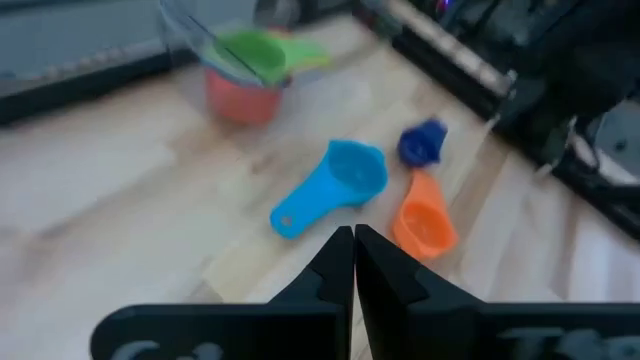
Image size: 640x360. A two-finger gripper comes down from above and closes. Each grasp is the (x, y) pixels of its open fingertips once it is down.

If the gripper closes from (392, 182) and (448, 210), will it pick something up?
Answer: Yes

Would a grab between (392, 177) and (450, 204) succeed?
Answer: Yes

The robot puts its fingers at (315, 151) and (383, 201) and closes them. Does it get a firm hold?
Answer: Yes

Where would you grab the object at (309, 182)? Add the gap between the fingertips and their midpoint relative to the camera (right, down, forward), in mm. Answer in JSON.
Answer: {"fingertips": [[298, 175], [362, 221]], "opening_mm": 78, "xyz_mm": [7, 15, 320]}

